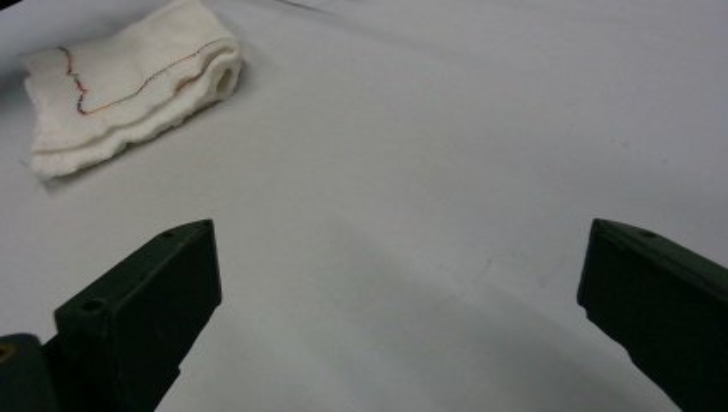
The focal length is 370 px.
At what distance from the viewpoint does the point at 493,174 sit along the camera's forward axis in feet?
0.525

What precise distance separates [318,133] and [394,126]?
4.0 cm

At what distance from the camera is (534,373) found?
0.113 metres

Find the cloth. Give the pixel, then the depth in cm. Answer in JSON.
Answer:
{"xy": [129, 81], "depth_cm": 24.2}

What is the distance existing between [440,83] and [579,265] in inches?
4.66

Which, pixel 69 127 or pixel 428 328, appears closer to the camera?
pixel 428 328

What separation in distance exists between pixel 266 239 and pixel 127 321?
10.3 cm

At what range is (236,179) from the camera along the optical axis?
0.191m

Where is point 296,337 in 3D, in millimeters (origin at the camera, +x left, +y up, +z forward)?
(24, -48, 135)

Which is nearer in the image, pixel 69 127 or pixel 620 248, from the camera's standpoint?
pixel 620 248

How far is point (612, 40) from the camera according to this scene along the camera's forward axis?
19.5 cm

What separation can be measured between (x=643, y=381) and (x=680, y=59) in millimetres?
158

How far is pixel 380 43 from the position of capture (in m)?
0.238

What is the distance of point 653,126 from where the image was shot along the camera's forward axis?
15.8cm

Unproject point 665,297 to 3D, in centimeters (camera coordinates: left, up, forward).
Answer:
(-5.5, -1.7, 6.7)

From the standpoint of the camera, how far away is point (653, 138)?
0.507 ft

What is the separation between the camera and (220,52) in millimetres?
234

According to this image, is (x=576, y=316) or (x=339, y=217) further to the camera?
(x=339, y=217)
